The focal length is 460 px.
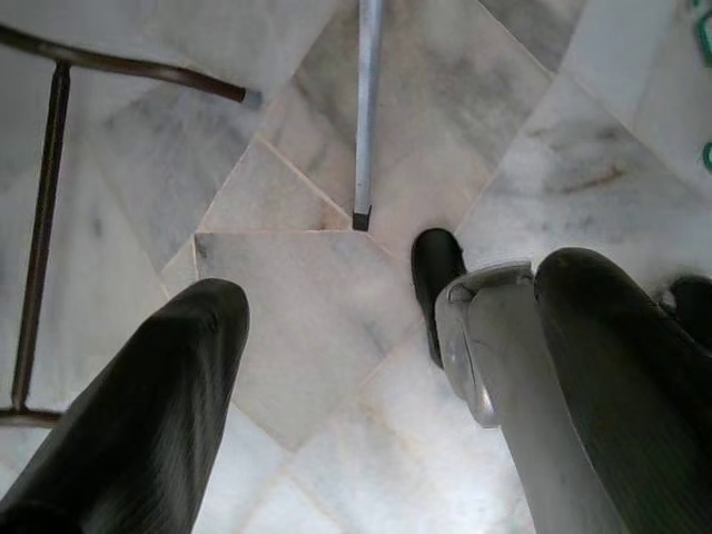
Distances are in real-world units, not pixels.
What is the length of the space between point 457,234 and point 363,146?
205 mm

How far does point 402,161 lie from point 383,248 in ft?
0.405

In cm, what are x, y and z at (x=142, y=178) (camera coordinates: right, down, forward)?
(-31.9, -13.0, 65.8)

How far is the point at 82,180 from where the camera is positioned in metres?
0.665

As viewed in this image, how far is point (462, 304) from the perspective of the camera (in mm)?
398

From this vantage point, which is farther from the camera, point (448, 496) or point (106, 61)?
point (448, 496)

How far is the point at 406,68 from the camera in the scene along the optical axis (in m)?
0.621

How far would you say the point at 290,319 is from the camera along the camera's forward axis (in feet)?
2.114

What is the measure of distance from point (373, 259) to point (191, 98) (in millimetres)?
351

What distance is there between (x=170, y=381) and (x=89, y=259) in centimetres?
71.5

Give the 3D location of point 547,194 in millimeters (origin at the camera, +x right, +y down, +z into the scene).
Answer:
(257, -100, 613)

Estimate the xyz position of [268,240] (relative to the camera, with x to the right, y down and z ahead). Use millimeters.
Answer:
(-130, -37, 645)

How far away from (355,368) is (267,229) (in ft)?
0.769

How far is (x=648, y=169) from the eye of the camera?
0.603 m

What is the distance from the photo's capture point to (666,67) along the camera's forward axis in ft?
1.965

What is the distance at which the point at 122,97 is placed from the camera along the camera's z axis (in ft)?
2.153

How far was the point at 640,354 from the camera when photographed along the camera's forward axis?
2.65 inches

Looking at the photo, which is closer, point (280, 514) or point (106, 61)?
point (106, 61)

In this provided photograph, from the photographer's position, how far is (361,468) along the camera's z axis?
64.2 centimetres

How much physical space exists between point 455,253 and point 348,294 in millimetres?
158
